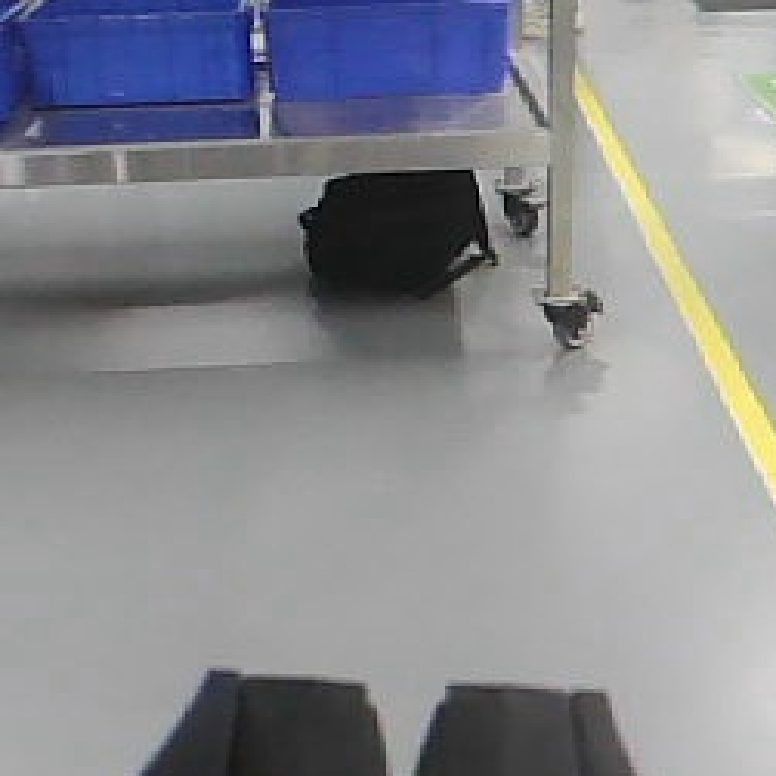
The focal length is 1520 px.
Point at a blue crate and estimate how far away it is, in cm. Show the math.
Position in the image: (391, 38)
Edge pixels: (270, 40), (508, 34)
Apparent size = √((508 - 270)² + (40 - 34)²) = 238 px
True size ≈ 42.9 cm
Distance from the camera = focal length · true size / apparent size = 1520 · 42.9 / 238 = 274.0 cm
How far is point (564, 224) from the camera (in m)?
2.517
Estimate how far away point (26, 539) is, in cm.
205.0
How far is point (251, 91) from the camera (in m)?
2.841
